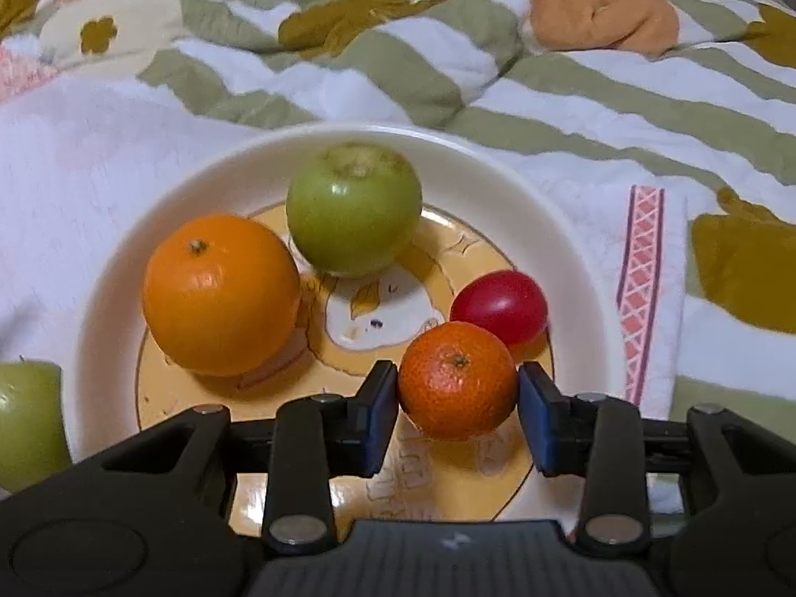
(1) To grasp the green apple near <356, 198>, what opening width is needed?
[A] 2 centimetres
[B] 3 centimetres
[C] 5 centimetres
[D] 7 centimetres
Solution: C
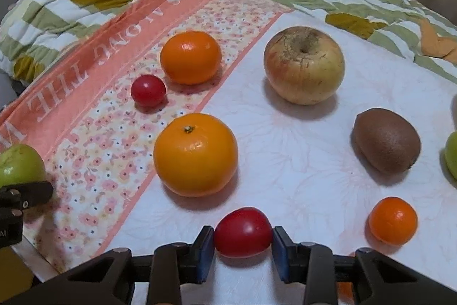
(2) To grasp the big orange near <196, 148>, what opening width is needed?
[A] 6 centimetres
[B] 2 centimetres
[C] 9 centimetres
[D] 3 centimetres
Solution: A
